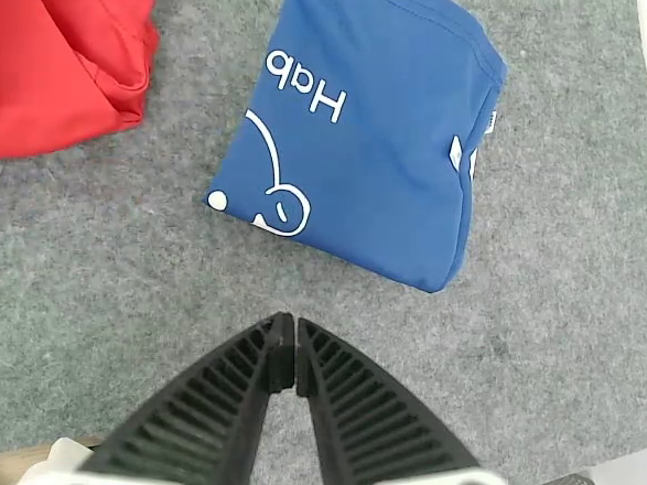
* **the spot at pixel (282, 475) z-depth:** 28.4 cm
* **the spot at pixel (381, 340) vs the spot at pixel (433, 474) closest:** the spot at pixel (433, 474)
* **estimated depth of the spot at pixel (194, 137):** 28.0 cm
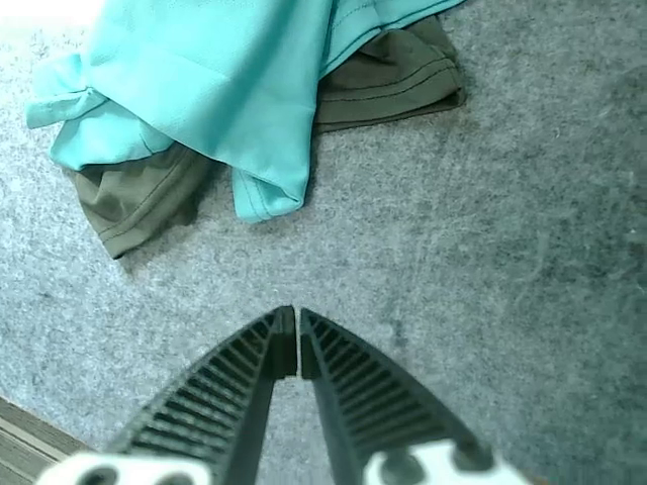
* **the spot at pixel (349, 389) z-depth:** 9.6 cm
* **the spot at pixel (9, 444) vs the spot at pixel (529, 174) closest:** the spot at pixel (529, 174)
* **estimated depth of the spot at pixel (612, 413):** 21.5 cm
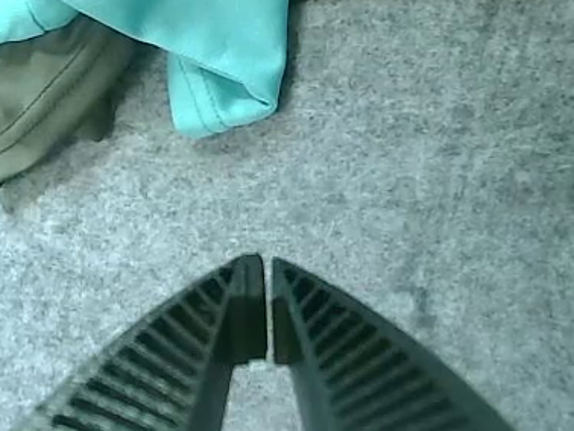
* **the spot at pixel (407, 73) z-depth:** 23.6 cm
* **estimated depth of the spot at pixel (263, 383):** 25.7 cm
